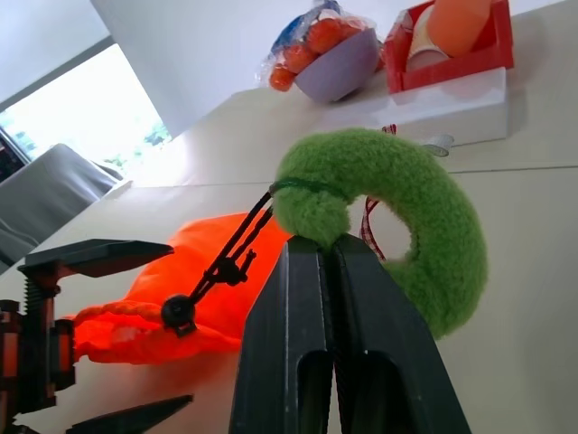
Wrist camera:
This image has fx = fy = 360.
Checking: how far is pixel (368, 53) from my camera right now?
19.6 inches
Checking: how far is pixel (50, 313) from my camera right now?
7.3 inches
Checking: how far is pixel (430, 89) from my camera right now?
14.4 inches
Checking: how far is pixel (217, 275) from my camera right now?
7.0 inches
Checking: how far is pixel (60, 382) from my camera right now?
7.0 inches
